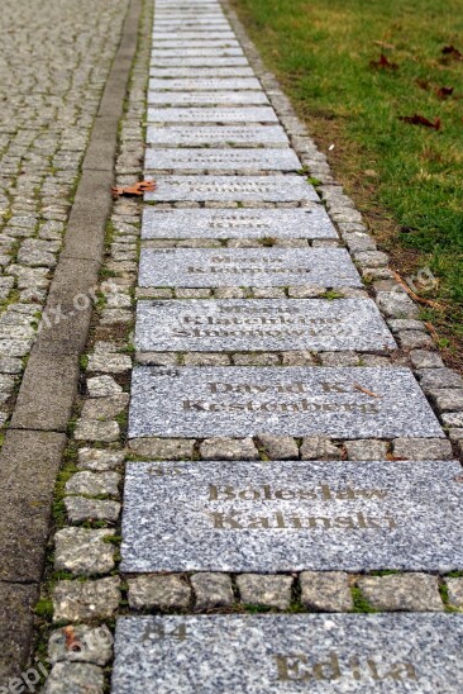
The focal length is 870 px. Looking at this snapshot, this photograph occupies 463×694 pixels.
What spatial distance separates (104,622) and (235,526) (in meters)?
0.50

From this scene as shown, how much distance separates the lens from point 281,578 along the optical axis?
239 centimetres

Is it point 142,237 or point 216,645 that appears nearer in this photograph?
point 216,645

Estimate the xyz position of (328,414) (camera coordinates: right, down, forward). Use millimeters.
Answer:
(351, 245, 3147)

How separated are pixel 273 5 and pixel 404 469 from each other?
9586mm

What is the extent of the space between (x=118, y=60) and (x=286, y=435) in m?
7.02

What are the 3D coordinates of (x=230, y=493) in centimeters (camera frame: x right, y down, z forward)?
(0, 46, 271)

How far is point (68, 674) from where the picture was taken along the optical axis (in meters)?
2.08

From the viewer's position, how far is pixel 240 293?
13.4 feet

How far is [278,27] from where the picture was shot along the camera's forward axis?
10.1 metres

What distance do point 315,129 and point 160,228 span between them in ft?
7.76

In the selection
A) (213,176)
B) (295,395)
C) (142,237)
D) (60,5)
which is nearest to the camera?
(295,395)

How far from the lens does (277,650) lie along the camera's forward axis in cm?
214

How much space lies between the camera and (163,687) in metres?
2.04

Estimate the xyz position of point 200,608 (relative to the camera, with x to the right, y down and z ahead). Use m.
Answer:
(-0.08, 0.69, 2.29)

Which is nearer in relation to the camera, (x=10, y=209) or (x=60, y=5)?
(x=10, y=209)

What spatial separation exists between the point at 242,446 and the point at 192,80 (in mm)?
5966

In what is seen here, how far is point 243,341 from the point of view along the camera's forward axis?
3.64 meters

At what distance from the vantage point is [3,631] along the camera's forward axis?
7.18 feet

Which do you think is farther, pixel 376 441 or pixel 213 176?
pixel 213 176

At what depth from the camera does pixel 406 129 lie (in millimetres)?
6530

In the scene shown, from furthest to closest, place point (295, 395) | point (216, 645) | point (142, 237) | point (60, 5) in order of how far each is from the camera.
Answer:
point (60, 5) > point (142, 237) > point (295, 395) > point (216, 645)

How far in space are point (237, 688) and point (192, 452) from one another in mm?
994
